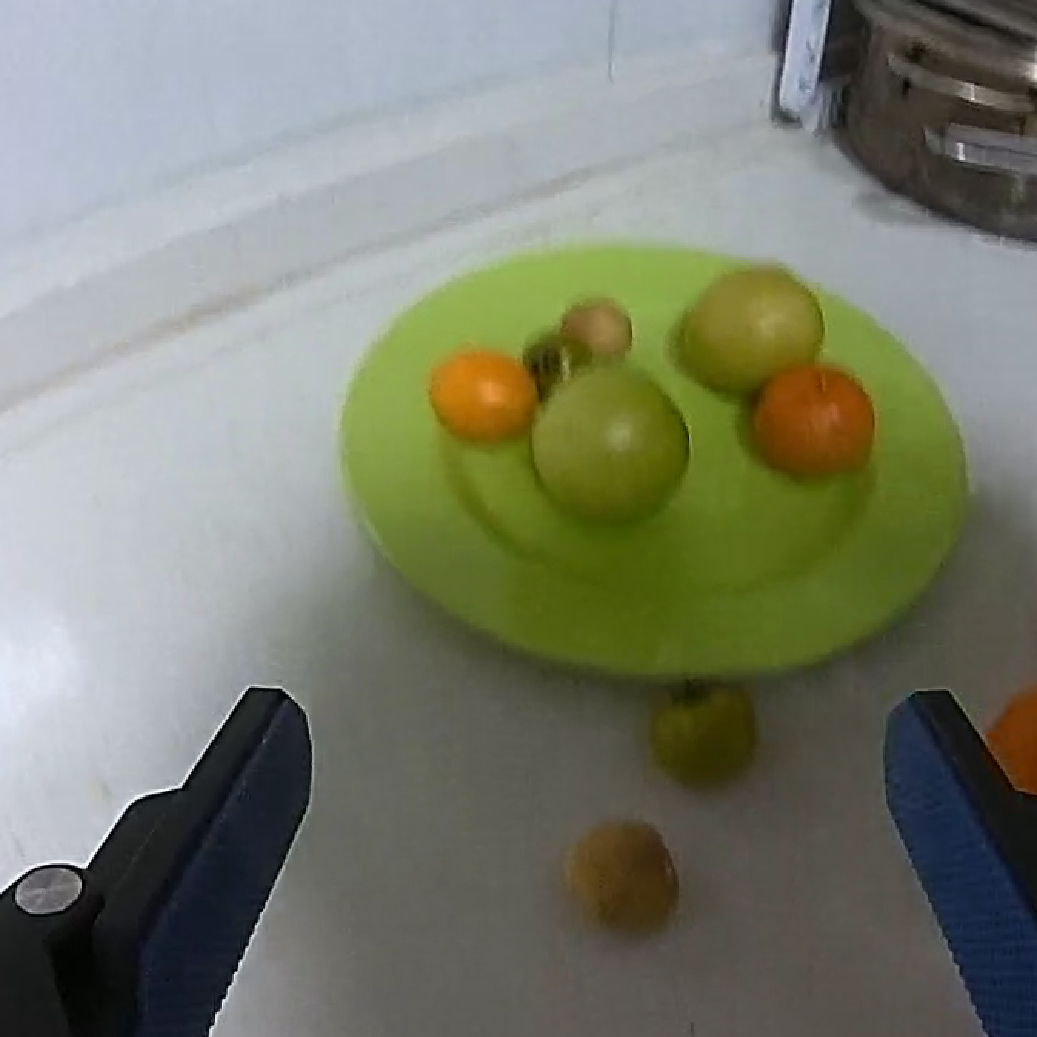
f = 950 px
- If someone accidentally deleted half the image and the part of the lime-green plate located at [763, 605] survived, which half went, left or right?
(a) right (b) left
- (b)
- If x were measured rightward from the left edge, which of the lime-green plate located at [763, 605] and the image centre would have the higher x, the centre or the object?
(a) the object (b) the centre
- (a)
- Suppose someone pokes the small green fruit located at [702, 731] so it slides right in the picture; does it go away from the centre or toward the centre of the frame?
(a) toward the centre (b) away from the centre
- (b)
